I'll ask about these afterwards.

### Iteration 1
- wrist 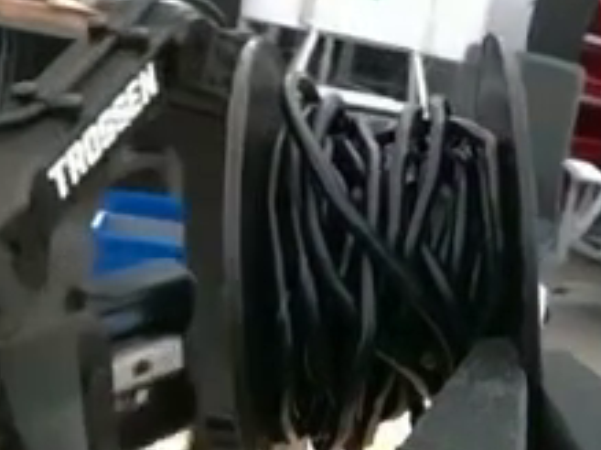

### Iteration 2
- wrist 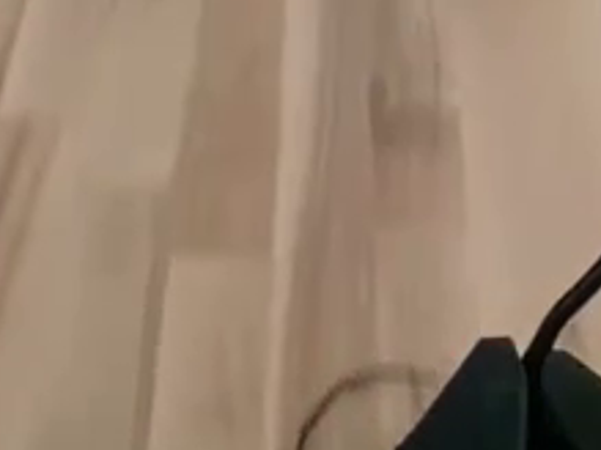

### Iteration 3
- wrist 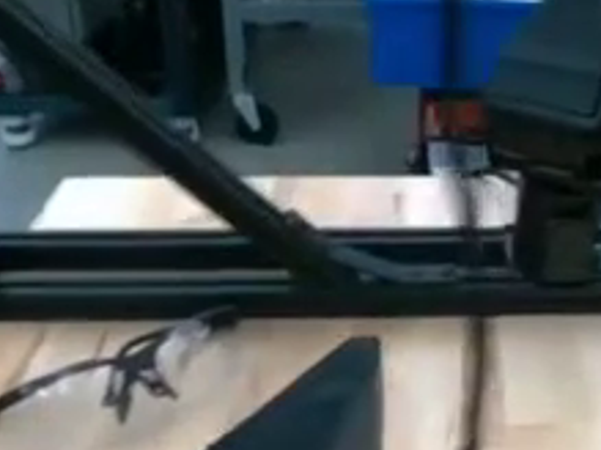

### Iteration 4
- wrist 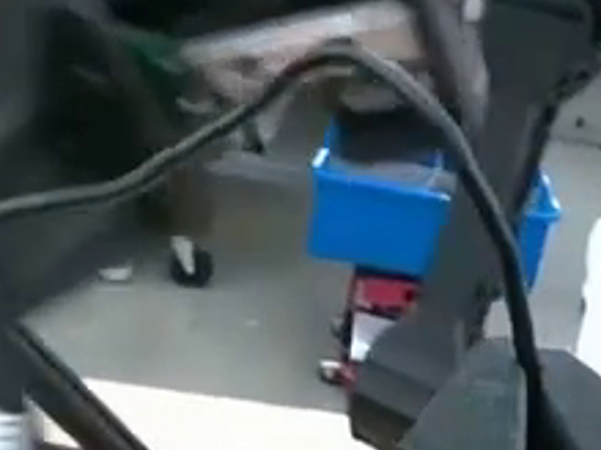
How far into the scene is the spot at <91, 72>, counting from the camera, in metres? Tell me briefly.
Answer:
Around 0.168m.
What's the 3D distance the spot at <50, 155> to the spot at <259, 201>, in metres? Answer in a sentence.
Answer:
That's roughly 3.034m.
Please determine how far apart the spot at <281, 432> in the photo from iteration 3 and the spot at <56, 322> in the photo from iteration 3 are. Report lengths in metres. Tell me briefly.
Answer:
Roughly 0.496m in a straight line.
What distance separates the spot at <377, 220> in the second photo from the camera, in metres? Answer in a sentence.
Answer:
Its depth is about 0.402m.
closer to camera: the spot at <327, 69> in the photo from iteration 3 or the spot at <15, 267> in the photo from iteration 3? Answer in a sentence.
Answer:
I'd say the spot at <15, 267> in the photo from iteration 3.
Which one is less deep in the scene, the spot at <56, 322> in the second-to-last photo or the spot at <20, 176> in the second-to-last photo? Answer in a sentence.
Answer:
It looks like the spot at <56, 322> in the second-to-last photo is nearer.
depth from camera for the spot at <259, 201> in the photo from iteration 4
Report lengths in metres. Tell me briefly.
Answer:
3.204m or so.
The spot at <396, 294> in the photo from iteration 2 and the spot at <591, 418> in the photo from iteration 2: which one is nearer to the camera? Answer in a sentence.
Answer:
The spot at <591, 418> in the photo from iteration 2 is in front.
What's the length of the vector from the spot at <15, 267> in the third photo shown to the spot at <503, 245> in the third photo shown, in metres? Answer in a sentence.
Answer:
I get 0.310m.
